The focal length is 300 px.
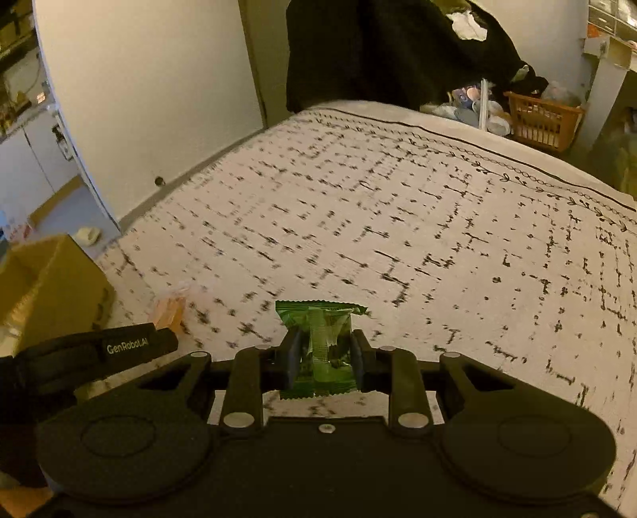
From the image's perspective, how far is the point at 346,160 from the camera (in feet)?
1.126

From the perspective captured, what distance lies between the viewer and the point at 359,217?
0.910ft

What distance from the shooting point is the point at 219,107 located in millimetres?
1182

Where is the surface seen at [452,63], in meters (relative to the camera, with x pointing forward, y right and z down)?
(0.427, 0.234, -0.371)

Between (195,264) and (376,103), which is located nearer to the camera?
(195,264)

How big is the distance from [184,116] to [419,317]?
1.294 metres

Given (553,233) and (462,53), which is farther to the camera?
(462,53)

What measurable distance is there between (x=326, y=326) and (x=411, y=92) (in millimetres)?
432

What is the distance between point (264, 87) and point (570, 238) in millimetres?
1424

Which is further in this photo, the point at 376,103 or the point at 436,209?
the point at 376,103

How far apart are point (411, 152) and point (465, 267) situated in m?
0.181

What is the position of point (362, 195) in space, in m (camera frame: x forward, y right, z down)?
(0.297, 0.036, -0.068)

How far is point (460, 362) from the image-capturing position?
80mm

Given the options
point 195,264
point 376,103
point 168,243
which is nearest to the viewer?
point 195,264

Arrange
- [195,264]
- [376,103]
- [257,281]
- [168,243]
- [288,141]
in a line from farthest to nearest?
[376,103] > [288,141] > [168,243] > [195,264] > [257,281]

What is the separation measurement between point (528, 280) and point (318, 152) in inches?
11.29

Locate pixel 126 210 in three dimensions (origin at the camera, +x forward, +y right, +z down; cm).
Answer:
(105.2, -86.1, -22.2)

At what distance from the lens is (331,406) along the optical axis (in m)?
0.168

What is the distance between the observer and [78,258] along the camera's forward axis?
20.1cm

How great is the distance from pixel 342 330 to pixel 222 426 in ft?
0.285

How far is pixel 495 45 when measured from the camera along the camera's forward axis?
0.394 metres

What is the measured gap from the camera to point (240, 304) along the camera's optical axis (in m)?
0.234

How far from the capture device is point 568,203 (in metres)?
0.248
